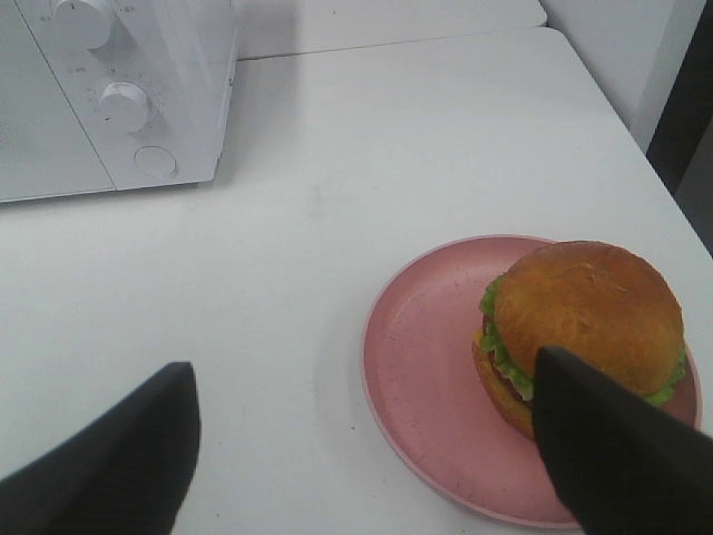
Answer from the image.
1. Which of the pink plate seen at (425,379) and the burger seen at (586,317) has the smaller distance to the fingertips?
The burger
